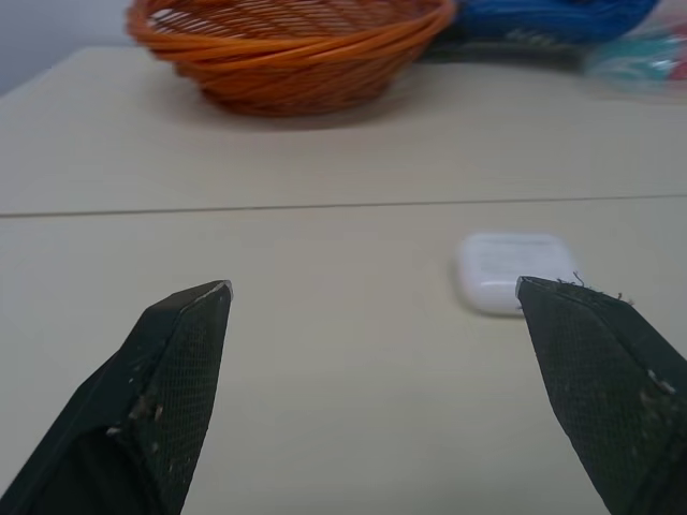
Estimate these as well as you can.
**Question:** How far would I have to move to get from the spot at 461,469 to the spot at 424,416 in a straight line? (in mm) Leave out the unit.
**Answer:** 23

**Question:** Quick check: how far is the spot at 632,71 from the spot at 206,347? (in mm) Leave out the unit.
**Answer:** 521

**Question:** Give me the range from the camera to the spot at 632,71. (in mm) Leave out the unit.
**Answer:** 428

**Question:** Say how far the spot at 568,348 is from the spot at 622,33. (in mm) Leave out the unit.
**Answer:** 486

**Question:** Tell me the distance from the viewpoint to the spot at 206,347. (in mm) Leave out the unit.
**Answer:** 81

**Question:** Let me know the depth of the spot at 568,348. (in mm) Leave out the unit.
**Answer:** 80

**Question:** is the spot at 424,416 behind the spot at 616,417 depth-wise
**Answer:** yes

